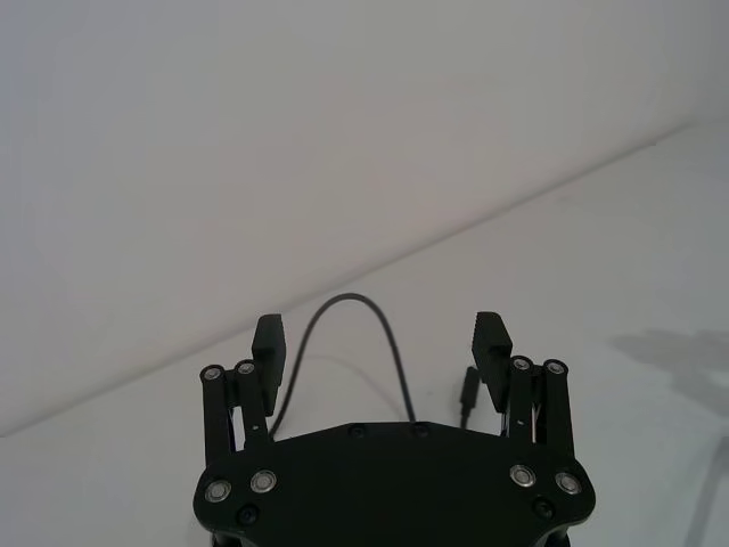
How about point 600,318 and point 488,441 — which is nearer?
point 488,441

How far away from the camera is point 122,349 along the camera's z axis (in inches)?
16.73

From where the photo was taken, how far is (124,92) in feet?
1.158

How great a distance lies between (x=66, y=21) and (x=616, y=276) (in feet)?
1.816

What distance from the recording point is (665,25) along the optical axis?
2.118ft

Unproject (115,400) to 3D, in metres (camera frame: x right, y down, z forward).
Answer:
(-0.243, 0.123, 0.436)

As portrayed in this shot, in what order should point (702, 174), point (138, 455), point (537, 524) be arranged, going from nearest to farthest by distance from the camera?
point (537, 524) → point (138, 455) → point (702, 174)

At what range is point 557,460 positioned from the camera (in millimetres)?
107

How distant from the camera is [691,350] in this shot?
1.217 ft

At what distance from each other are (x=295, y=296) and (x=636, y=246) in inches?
16.12

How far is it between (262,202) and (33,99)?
19.7 cm

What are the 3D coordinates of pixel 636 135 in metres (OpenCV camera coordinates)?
(0.449, -0.231, 0.730)

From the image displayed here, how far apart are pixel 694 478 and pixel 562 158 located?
51.5cm

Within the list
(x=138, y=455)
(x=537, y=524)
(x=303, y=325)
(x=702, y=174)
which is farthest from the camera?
(x=702, y=174)

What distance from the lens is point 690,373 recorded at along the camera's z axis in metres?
0.350

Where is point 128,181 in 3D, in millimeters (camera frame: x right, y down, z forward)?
(-198, -79, 376)

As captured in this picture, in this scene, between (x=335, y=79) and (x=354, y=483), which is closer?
(x=354, y=483)

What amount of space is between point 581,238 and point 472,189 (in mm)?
155

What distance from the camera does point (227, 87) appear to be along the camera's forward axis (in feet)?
1.299

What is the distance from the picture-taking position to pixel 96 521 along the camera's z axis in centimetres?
33.6

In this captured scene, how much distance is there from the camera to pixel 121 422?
42.0cm

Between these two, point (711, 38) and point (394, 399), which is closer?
point (394, 399)

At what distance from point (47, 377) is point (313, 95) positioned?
362 mm
